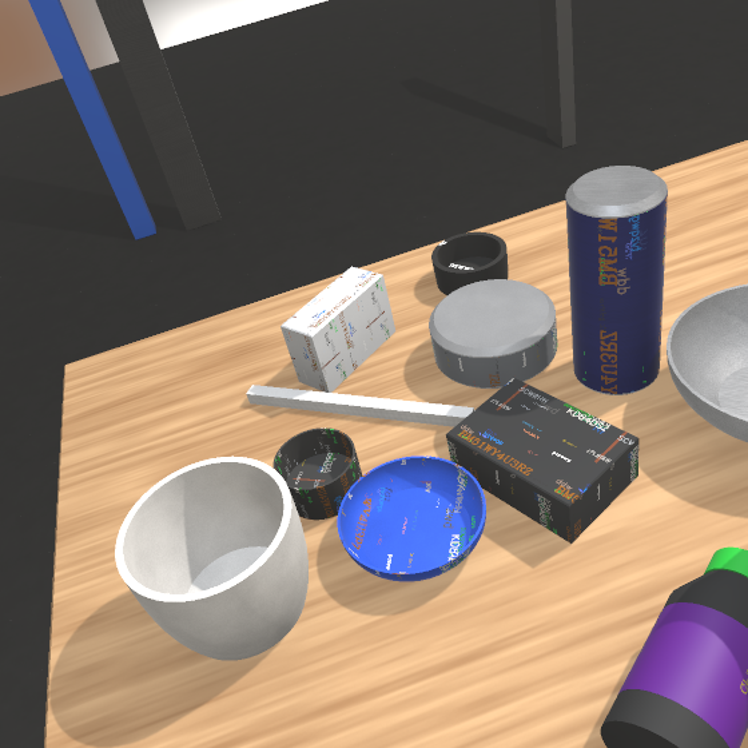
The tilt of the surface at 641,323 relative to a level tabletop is 90°.
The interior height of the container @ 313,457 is 2.1cm.
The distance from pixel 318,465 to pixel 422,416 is 7.4cm.
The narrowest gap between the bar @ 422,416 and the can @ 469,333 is 2.4cm.
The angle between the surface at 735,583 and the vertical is 63°.
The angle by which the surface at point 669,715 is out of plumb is 89°.
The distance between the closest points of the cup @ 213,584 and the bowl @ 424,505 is 1.9cm.
